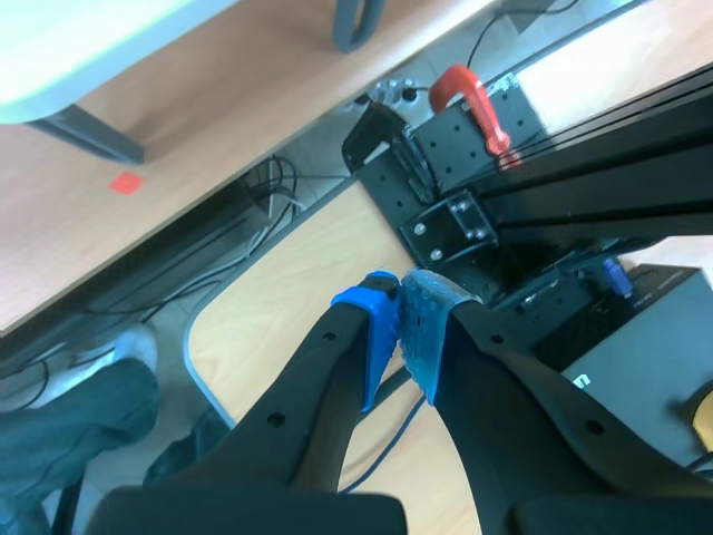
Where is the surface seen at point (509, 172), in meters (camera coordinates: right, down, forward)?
(0.107, -0.075, 0.312)

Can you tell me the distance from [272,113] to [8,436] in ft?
2.267

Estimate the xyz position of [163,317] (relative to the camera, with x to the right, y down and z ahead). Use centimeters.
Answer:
(-49.9, 10.2, 110.5)

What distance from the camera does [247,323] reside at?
42.6cm

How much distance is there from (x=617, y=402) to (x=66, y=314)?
641mm

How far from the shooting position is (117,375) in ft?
3.115

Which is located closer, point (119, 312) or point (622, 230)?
point (622, 230)

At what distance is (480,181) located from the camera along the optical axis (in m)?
0.361

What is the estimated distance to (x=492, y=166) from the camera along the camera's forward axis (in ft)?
1.364

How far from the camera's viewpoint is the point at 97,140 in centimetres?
31.4

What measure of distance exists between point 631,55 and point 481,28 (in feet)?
2.408

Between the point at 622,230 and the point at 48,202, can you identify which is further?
the point at 48,202

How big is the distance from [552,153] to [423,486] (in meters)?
0.363

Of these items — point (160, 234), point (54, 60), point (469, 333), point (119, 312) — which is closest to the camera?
point (469, 333)

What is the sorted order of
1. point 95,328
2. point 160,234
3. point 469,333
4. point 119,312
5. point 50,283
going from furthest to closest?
point 95,328
point 119,312
point 160,234
point 50,283
point 469,333

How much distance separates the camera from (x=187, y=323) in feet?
1.383

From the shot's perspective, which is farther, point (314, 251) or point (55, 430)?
point (55, 430)

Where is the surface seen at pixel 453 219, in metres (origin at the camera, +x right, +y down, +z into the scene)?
(0.090, -0.055, 0.420)

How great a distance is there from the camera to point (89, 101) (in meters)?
0.402

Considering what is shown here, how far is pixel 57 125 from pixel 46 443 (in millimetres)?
692

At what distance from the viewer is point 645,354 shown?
1.309 ft

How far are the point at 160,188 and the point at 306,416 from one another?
0.409 metres

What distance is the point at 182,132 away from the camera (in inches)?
16.37
